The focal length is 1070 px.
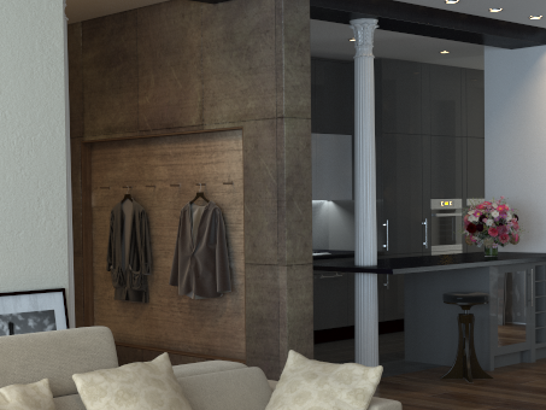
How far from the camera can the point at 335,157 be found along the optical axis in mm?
11735

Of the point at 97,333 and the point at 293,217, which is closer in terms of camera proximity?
the point at 97,333

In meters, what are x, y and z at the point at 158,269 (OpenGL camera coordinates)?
(-0.91, -0.51, -8.44)

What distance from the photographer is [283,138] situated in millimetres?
7306

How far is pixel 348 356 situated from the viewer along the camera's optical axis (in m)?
10.1

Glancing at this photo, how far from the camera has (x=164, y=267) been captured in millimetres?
8387

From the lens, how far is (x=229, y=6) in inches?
302

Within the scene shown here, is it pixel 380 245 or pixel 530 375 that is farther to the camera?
pixel 380 245

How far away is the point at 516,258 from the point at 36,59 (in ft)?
16.5

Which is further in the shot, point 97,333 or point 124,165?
point 124,165

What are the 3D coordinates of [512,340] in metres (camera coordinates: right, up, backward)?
(2.08, -1.18, -9.39)

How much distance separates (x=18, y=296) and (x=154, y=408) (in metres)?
1.85

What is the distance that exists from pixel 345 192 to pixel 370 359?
3533 millimetres

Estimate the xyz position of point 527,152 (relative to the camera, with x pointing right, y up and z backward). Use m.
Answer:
(2.43, 0.50, -10.42)

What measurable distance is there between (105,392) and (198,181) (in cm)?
403

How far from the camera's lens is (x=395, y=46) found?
35.7ft

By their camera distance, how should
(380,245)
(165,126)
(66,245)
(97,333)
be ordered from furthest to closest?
(380,245), (165,126), (66,245), (97,333)

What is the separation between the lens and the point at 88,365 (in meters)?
4.31

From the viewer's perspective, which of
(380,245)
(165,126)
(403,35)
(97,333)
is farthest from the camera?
(380,245)

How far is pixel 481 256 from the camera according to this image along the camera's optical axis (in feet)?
32.3

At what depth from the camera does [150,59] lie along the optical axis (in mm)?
8307

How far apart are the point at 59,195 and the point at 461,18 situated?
456 cm

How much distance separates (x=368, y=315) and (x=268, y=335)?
4.62ft
